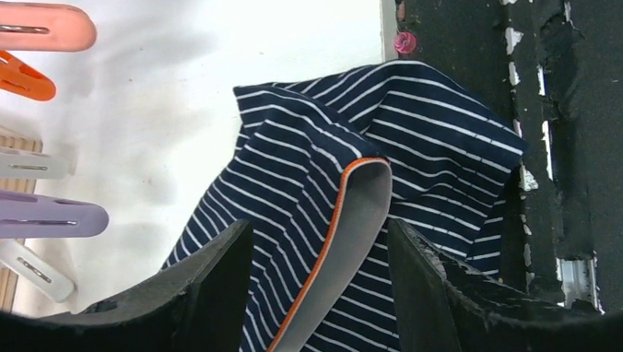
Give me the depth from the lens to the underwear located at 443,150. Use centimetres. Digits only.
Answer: 13.6
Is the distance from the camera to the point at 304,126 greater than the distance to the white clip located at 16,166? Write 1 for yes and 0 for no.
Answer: 0
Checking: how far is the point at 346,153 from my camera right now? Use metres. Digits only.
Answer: 0.137
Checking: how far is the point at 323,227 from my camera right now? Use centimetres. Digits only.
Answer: 14.5
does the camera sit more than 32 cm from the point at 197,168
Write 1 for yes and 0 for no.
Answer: 0
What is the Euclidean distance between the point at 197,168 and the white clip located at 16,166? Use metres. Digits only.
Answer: 0.118
